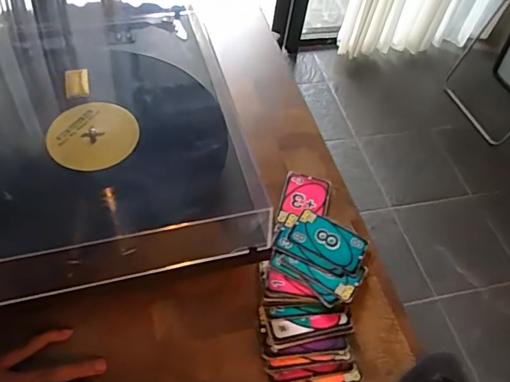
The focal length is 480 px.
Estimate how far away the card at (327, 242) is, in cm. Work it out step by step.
Edges: (291, 228), (363, 261)
Real size: about 9.3 cm
Size in the image = sqrt((363 - 291)^2 + (261 - 228)^2) = 79 px
Distance = focal length * real size / size in the image = 480 * 9.3 / 79 = 56.5 cm
